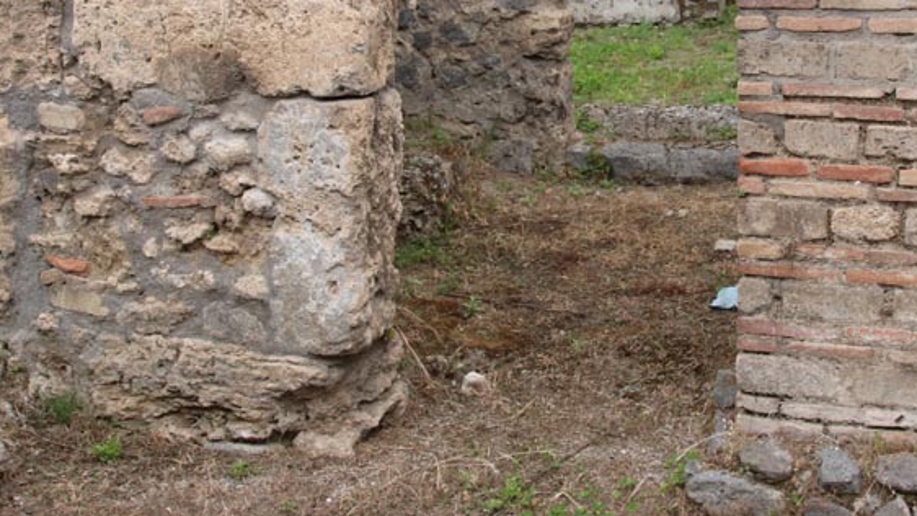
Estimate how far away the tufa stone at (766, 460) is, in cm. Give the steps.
Endpoints: (739, 459), (794, 459)
Physical size ~ 16.0 cm
Size in pixels = 794 - 739 = 55 px
Focal length ~ 1350 px
Distance = focal length * physical size / size in pixels = 1350 * 16.0 / 55 = 392.7 cm
